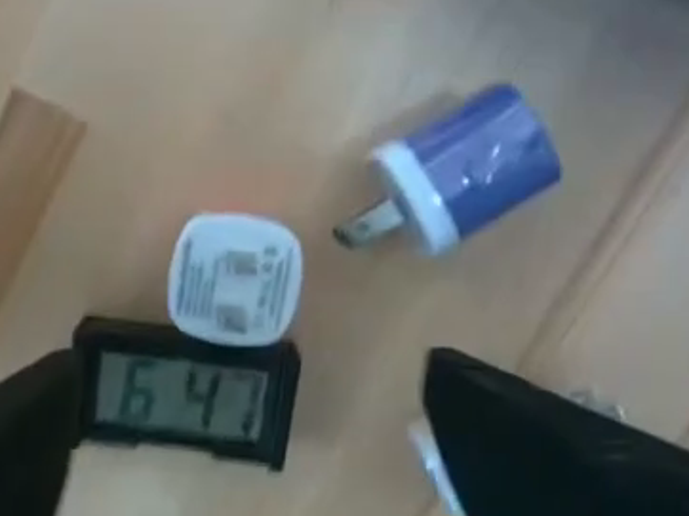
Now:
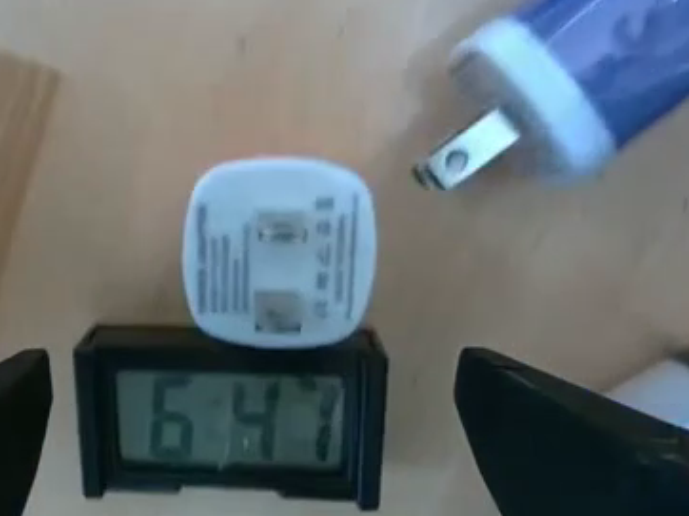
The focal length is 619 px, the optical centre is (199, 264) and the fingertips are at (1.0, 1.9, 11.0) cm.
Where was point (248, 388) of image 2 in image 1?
[198, 374]
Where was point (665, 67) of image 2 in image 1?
[489, 195]
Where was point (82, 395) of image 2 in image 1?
[75, 367]
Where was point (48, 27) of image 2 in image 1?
[82, 87]
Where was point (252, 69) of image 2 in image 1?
[228, 141]
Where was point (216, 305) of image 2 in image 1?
[188, 310]
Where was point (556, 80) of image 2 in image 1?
[427, 191]
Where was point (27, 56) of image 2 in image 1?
[63, 106]
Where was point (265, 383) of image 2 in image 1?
[211, 372]
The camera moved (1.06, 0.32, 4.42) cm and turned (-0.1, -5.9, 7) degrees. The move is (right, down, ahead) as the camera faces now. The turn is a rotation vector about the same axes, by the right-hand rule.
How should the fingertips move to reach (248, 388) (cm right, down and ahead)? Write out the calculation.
Same point in image 1: (198, 374)
Lens distortion: small
Without the rotation = (198, 374) rotated by (0.1, 5.9, -7) degrees = (275, 369)
Shift in x = 275 - 248 = 27 px
Pixels from centre = 275 - 199 = 76 px
Depth = (focal length * move right - pixels from centre * move ahead) / shift = (619 * 1.06 - 76 * 4.42) / 27 = (656.14 - 335.92) / 27 = 320.22 / 27 = 11.9 cm
Right of the camera = (x - centre x) * depth / focal length = (248 - 199) * 11.9 / 619 = 0.9 cm
Down from the camera = (y - centre y) * depth / focal length = (388 - 264) * 11.9 / 619 = 2.4 cm
Offset = (right, down, depth) - fingertips = (0.9, 2.4, 11.9) - (1.0, 1.9, 11.0) = (-0.1, 0.5, 0.9) cm
Between the fingers? maybe
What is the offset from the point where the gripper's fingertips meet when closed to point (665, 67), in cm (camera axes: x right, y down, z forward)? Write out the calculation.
Same point in image 1: (489, 195)
Lens distortion: small
Without the rotation = (489, 195) rotated by (0.1, 5.9, -7) degrees = (559, 149)
Shift in x = 559 - 665 = -106 px
Pixels from centre = 559 - 199 = 360 px
Depth = (focal length * move right - pixels from centre * move ahead) / shift = (619 * 1.06 - 360 * 4.42) / (-106) = (656.14 - 1591.2) / (-106) = -935.06 / (-106) = 8.8 cm
Right of the camera = (x - centre x) * depth / focal length = (665 - 199) * 8.8 / 619 = 6.6 cm
Down from the camera = (y - centre y) * depth / focal length = (67 - 264) * 8.8 / 619 = -2.8 cm
Offset = (right, down, depth) - fingertips = (6.6, -2.8, 8.8) - (1.0, 1.9, 11.0) = (5.6, -4.7, -2.2) cm
Between the fingers? no
